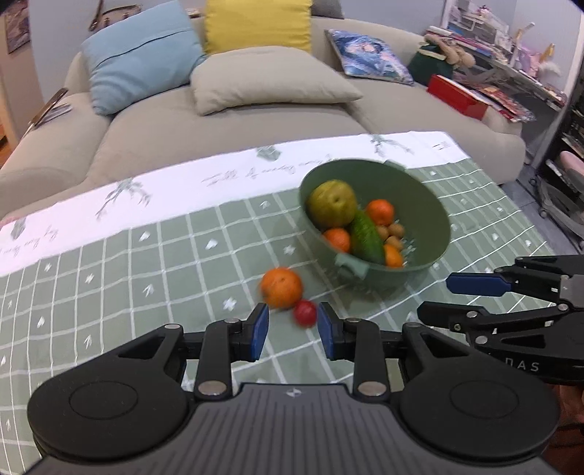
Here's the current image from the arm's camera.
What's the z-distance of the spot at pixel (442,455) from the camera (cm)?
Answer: 3.5 centimetres.
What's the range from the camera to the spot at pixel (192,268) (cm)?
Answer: 33.0 centimetres.
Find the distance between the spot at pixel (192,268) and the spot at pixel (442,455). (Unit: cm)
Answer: 33.5 centimetres.
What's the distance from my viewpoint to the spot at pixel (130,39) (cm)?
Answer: 62.6 centimetres.
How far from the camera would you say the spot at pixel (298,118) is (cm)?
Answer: 62.9 centimetres.
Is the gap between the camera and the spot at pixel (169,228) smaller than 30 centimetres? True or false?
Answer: False.
